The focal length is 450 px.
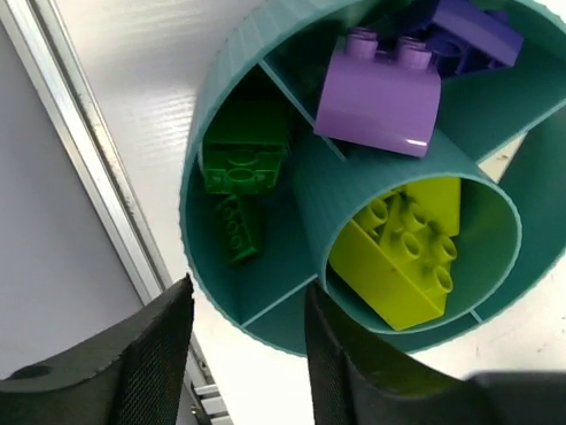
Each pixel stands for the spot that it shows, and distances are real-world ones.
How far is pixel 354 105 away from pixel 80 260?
0.659 ft

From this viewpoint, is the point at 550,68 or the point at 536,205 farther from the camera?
the point at 536,205

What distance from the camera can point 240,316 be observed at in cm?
18.1

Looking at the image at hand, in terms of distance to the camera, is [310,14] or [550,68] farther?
[550,68]

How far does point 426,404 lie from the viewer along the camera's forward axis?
1.70 inches

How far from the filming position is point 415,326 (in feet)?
0.509

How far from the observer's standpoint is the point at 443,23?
0.435ft

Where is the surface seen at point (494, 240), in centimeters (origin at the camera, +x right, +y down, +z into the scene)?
(7.0, 1.0, 15.2)

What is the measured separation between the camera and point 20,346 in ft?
0.628

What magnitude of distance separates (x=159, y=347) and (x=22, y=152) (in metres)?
0.170

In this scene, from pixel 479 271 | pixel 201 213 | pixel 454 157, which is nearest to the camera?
pixel 454 157

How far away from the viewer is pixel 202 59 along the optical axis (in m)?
0.214

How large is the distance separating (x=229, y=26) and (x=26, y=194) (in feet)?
0.427

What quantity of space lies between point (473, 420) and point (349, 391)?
0.039m

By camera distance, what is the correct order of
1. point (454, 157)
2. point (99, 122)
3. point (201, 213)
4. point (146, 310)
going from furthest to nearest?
point (99, 122)
point (201, 213)
point (454, 157)
point (146, 310)

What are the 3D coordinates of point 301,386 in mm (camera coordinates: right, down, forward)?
(15, 141, 357)

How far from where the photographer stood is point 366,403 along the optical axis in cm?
6.2

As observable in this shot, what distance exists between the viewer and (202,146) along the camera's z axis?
172 mm

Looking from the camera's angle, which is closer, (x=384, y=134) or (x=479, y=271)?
(x=384, y=134)

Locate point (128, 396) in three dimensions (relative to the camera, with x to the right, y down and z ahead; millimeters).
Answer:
(-30, 35, 83)

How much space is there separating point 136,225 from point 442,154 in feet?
0.668

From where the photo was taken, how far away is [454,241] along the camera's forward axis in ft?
0.549

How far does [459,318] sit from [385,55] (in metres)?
0.121
